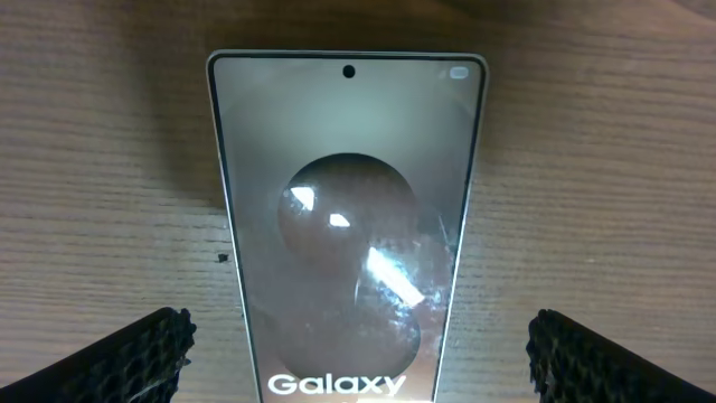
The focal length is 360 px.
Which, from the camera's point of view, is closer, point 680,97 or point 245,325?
point 680,97

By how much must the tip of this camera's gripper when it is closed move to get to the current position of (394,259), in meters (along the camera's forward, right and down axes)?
(0.032, 0.013, -0.014)

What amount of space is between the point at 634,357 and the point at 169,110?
135mm

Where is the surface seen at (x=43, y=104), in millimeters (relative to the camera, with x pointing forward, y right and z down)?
(111, -98, -30)

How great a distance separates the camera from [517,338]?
0.535 feet

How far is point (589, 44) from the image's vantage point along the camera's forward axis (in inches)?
4.41

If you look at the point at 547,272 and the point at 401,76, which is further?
the point at 547,272

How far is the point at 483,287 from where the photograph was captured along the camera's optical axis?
0.490 feet

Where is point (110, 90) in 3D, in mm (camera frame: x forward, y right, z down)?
(110, -77, -34)

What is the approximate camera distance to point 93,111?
0.112 meters

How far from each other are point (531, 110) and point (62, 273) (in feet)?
0.589

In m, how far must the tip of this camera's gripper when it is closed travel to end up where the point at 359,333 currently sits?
0.049

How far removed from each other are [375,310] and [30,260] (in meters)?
0.129

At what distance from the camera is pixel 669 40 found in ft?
0.370

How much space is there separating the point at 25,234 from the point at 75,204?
0.024 m

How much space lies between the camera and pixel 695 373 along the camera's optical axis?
180 millimetres

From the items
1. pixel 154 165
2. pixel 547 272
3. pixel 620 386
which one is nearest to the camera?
pixel 620 386

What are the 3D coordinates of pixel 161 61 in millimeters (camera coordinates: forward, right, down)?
(107, -59, -42)

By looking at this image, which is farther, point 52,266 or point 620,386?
point 52,266

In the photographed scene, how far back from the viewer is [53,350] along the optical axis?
0.495 feet

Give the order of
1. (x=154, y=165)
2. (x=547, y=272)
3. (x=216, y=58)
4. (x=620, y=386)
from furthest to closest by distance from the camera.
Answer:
(x=547, y=272) > (x=154, y=165) > (x=216, y=58) > (x=620, y=386)

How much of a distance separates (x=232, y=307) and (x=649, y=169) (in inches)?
6.59

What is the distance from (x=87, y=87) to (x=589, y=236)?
18.2 cm

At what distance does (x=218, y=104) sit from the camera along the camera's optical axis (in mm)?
102

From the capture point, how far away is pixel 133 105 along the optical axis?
0.112 metres

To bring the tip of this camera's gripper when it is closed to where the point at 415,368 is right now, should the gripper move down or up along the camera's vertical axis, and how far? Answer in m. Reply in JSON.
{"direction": "down", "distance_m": 0.036}

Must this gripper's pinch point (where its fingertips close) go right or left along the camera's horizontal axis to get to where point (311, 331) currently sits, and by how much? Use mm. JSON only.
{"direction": "left", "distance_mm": 18}
